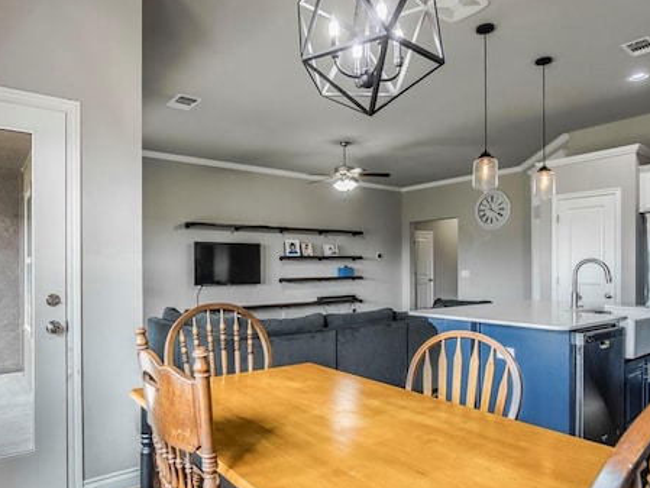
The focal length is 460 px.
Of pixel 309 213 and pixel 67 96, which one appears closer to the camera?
pixel 67 96

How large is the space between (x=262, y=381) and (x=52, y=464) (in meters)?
1.32

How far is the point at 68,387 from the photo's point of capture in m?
2.32

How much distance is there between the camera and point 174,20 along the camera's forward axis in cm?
323

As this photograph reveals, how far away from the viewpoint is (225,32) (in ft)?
11.1

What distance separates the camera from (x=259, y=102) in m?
4.74

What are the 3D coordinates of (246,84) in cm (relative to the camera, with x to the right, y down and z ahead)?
(-72, -145, 431)

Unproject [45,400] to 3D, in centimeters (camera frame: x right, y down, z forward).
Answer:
(-141, 79, 227)

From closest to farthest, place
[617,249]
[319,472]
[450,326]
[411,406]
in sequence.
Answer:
[319,472] → [411,406] → [450,326] → [617,249]

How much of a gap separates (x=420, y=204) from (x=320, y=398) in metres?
7.76

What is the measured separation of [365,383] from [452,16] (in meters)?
2.58

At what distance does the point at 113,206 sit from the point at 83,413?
1.10m

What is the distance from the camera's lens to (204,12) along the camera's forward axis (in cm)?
314

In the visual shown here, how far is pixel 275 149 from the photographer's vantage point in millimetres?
6515

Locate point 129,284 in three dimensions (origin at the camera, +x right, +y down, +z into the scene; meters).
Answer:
(-1.08, 0.23, 2.54)

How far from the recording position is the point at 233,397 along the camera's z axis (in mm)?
1611

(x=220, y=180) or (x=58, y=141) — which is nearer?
(x=58, y=141)

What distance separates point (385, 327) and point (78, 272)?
2.44m

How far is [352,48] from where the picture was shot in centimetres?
139

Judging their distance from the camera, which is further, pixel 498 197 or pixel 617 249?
pixel 498 197

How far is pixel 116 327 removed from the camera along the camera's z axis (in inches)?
97.7

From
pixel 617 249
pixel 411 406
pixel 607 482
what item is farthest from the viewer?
pixel 617 249

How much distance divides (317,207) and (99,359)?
5.93 meters
